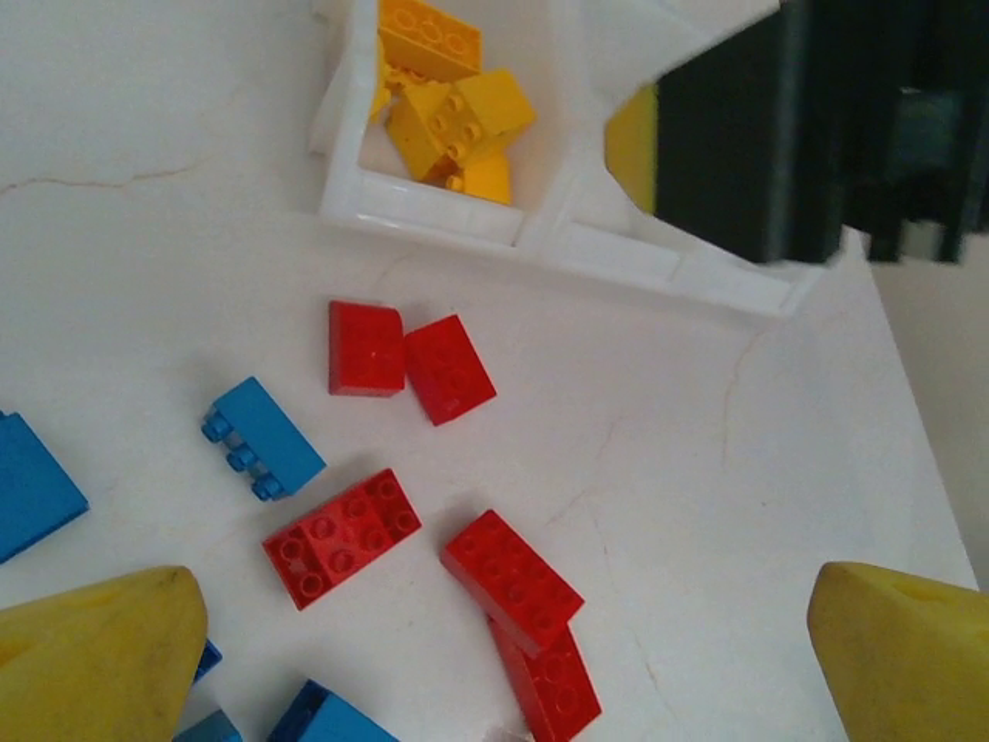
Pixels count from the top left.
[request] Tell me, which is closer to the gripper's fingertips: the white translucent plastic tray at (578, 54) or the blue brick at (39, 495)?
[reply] The blue brick
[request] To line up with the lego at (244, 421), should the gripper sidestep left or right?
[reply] Left
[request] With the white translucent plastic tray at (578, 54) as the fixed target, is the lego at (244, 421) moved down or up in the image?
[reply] Up
